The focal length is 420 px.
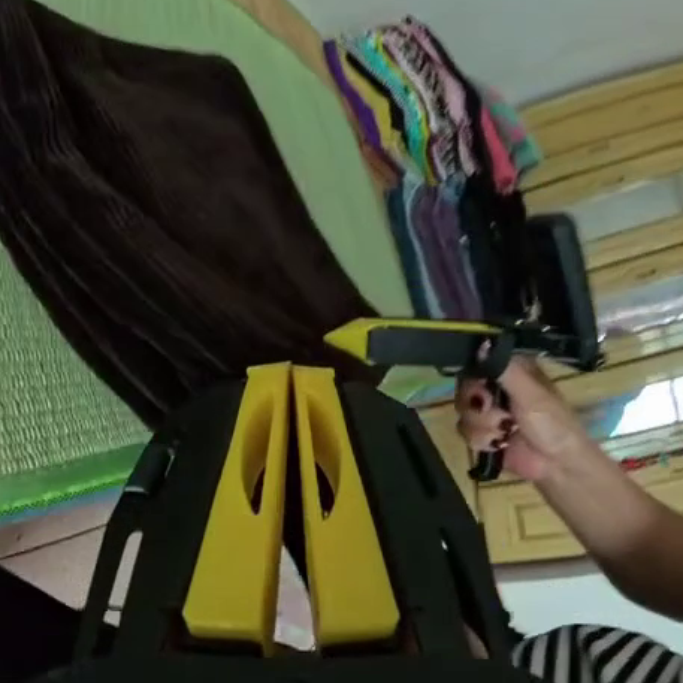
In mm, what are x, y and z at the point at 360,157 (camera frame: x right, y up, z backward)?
(54, 452, -986)

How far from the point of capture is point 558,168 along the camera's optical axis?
158.2 cm

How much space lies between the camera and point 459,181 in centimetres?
132.7

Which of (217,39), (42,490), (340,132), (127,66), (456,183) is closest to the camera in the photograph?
(42,490)

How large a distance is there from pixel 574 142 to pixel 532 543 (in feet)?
5.750

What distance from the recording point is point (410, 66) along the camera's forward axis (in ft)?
3.180

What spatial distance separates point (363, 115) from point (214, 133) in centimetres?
75.3

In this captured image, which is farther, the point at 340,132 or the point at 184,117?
the point at 340,132

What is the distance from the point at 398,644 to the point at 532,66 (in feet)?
6.415

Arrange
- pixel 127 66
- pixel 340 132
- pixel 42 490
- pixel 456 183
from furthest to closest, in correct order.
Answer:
pixel 456 183 → pixel 340 132 → pixel 127 66 → pixel 42 490

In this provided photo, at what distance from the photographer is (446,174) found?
1203mm

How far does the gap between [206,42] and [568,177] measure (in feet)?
5.159

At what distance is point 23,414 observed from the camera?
0.203m

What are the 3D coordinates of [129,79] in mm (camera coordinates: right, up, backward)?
(-184, 245, -311)

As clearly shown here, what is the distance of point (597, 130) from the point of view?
1500 millimetres

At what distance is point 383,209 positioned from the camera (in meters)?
1.009

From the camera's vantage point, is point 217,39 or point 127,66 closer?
point 127,66

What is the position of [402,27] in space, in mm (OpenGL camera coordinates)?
(188, 864, -983)

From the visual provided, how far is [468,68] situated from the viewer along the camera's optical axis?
1444mm

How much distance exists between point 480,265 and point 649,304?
0.845m

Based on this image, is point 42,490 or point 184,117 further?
point 184,117

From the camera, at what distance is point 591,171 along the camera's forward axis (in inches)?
60.16

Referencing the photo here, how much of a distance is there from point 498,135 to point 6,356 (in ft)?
4.959
